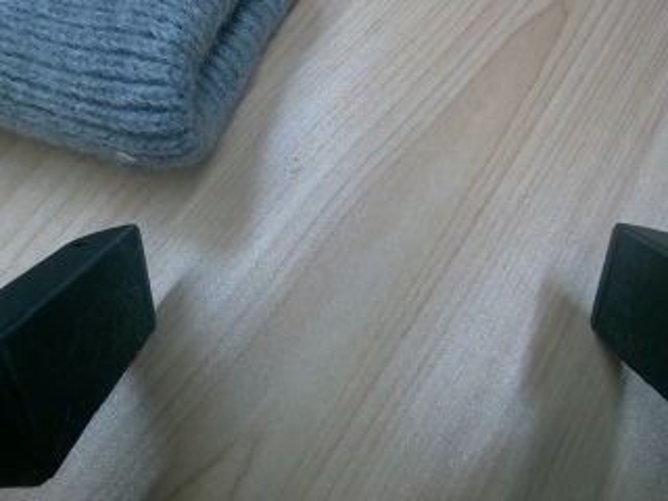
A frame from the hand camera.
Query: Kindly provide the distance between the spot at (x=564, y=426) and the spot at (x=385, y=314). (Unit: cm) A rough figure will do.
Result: 4 cm.
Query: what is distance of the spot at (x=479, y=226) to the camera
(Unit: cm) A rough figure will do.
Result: 10 cm.
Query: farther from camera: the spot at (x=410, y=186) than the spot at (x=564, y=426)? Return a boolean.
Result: True
